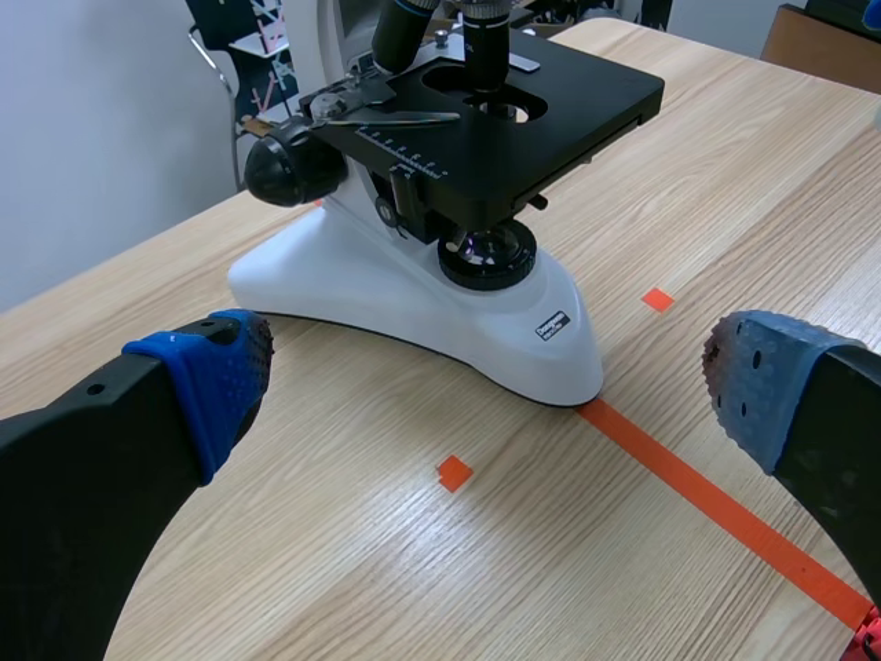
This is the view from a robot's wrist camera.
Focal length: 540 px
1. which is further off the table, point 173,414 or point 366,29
point 173,414
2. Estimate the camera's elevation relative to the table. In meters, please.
0.316
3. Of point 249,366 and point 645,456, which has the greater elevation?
point 249,366
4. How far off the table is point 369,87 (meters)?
0.187
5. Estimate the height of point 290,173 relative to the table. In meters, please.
0.132
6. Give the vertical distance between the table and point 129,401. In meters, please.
0.255
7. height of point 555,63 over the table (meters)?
0.184
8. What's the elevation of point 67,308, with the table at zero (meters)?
0.000
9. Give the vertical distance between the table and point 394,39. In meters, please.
0.216
